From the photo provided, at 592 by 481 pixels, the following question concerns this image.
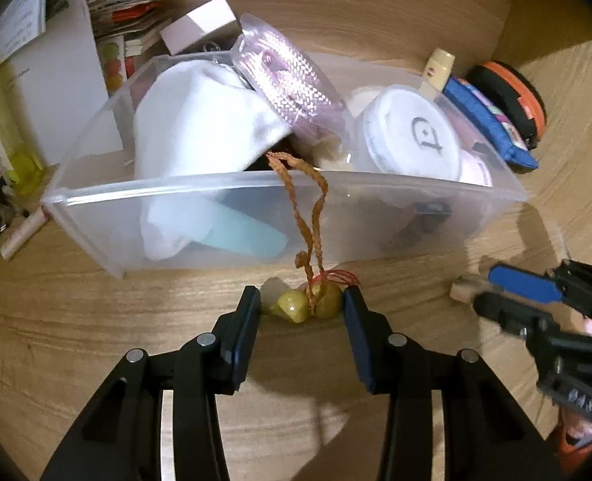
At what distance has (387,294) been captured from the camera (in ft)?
0.458

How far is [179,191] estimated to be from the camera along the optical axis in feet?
0.228

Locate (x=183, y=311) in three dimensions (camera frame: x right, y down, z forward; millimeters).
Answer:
(-61, 38, 121)

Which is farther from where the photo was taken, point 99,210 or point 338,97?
point 338,97

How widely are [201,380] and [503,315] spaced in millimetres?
144

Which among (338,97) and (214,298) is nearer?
(338,97)

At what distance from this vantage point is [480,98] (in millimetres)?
224

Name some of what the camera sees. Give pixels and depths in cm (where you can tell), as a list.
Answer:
- orange braided cord (311, 216)
- white cloth (198, 119): 10.0 cm
- pink pouch (290, 79): 9.2 cm
- clear plastic bin (262, 180)
- block (464, 290): 12.4 cm
- white round lidded tub (411, 131): 10.3 cm

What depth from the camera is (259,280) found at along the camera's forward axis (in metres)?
0.136

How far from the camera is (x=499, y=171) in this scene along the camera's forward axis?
4.76 inches

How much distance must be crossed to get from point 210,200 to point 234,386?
0.197ft

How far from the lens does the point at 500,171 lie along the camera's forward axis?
0.120m

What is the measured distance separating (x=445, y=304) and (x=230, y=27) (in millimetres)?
297

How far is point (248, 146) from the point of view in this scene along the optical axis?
0.106 meters

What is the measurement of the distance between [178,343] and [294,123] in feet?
0.405

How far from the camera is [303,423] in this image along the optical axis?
3.83 inches

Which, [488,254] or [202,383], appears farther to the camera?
[488,254]

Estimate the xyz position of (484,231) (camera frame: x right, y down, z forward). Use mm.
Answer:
(172, -6, 179)
